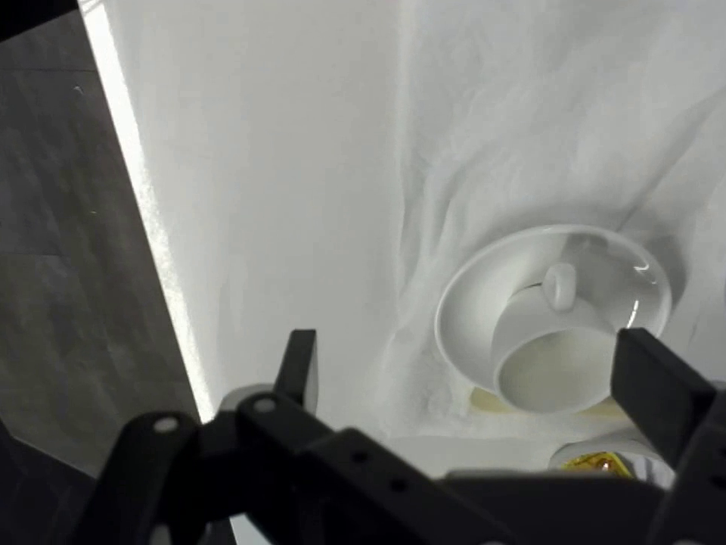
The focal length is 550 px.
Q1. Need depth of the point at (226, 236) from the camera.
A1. 29.9 cm

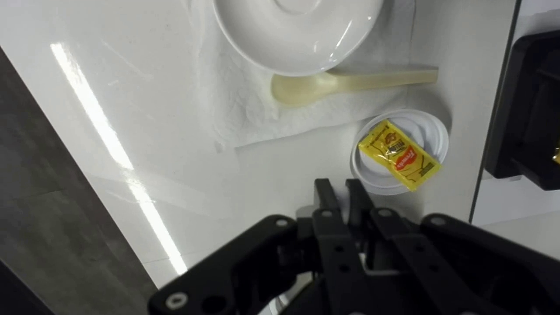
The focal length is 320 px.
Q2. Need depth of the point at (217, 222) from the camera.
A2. 34.1 cm

